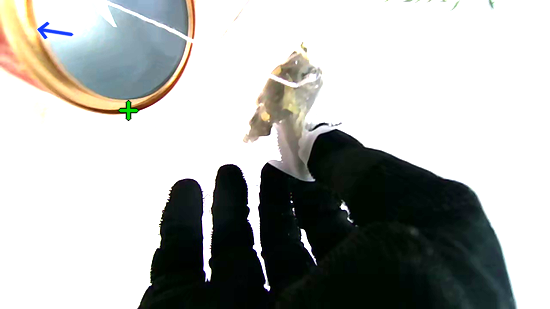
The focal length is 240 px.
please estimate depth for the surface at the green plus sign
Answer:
5.5 inches
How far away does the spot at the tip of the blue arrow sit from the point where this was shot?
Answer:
3.4 inches
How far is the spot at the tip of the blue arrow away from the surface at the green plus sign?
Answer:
2.2 inches
